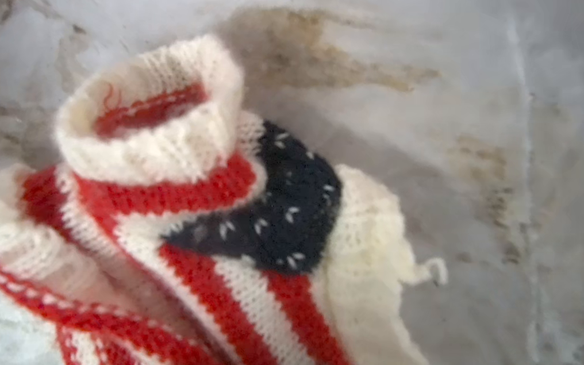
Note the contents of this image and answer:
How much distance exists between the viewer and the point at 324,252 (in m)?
0.10

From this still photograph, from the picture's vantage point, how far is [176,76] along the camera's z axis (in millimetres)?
100

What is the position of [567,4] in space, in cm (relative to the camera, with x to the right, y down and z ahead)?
(7.0, -4.3, 10.8)

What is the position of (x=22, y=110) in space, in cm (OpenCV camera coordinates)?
(-7.6, -1.9, 10.1)

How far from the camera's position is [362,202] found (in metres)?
0.10

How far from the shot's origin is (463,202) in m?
0.11

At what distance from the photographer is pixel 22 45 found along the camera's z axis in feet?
0.33

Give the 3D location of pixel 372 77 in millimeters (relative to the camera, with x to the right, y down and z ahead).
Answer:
(21, -27, 106)

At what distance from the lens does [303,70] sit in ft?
0.34

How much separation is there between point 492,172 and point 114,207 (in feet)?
0.32

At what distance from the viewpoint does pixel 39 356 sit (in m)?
0.11

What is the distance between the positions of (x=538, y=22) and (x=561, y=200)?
44 millimetres

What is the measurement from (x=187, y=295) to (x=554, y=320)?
99 millimetres

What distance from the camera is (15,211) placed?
0.09m

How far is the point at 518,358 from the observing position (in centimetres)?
11.5

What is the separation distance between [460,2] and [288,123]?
5.4 centimetres

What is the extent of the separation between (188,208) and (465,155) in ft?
0.24
